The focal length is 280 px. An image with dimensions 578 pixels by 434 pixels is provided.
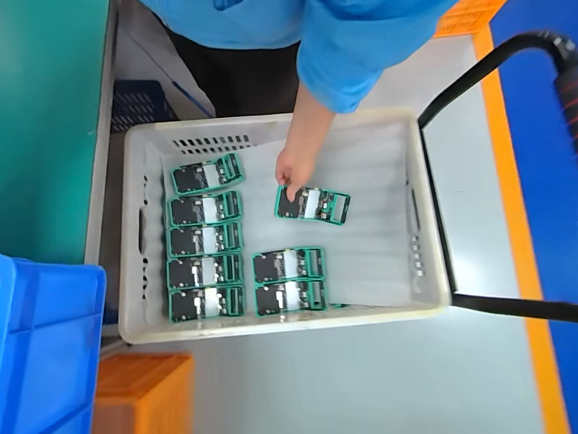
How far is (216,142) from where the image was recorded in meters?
0.719

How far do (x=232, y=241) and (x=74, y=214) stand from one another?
361 millimetres

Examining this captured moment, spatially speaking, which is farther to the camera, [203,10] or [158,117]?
[158,117]

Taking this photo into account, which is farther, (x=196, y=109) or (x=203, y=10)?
(x=196, y=109)

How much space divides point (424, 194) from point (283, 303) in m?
0.410

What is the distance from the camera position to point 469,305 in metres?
0.572

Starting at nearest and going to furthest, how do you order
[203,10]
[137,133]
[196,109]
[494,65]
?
[203,10] → [494,65] → [137,133] → [196,109]

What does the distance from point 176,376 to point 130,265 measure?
538 millimetres

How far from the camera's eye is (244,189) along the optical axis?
0.768 metres

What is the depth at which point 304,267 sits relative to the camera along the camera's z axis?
0.696 m

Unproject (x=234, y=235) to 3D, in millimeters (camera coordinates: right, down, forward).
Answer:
(-141, 47, 726)

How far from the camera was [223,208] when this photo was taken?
75.0 centimetres

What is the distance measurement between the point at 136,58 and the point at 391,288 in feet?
3.303

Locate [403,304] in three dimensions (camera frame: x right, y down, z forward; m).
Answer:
(0.251, 0.192, 0.618)

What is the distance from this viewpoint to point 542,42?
409mm

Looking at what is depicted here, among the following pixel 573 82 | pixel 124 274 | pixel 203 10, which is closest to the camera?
pixel 203 10

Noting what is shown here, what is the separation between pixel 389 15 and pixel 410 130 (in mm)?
440

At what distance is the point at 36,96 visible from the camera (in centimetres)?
47.9

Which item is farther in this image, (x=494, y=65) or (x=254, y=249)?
(x=254, y=249)

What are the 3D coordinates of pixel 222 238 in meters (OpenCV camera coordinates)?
(-0.173, 0.055, 0.733)

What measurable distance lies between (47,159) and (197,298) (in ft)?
1.348

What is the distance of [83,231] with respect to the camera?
411mm

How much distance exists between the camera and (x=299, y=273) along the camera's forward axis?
70.5cm
